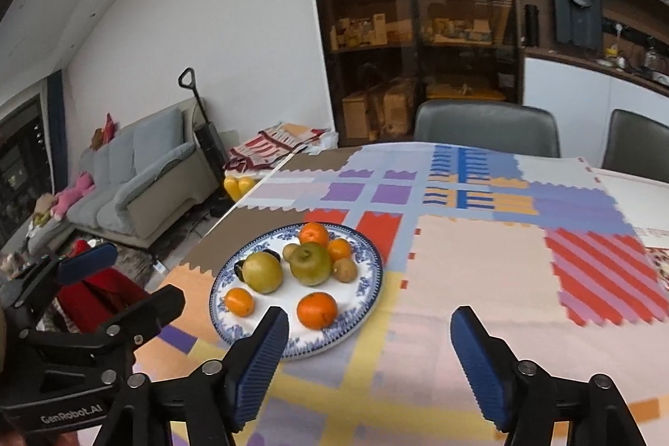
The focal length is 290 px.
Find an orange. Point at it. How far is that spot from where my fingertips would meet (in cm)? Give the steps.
Where the fingertips would meet: at (372, 312), depth ≈ 12.9 cm
Orange: at (317, 307), depth ≈ 26.3 cm
Ahead = object depth - fingertip depth = 26.3 - 12.9 = 13.4 cm
Right of the fingertips ≈ -5.1 cm
Down from the fingertips ≈ 3.4 cm
Straight-line distance = √(ahead² + right² + down²) = √(13.4² + (-5.1)² + 3.4²) = 14.7 cm
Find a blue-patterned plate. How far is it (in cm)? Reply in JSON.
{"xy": [356, 297], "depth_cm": 30.1}
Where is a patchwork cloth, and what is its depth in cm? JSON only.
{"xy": [374, 424], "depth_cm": 19.7}
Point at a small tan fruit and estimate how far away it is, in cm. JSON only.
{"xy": [343, 270], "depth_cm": 31.9}
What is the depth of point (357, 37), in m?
1.086
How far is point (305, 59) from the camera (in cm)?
139.4
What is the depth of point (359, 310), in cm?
28.3
